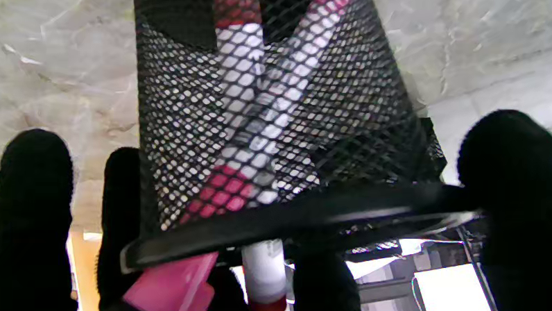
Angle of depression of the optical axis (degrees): 18°
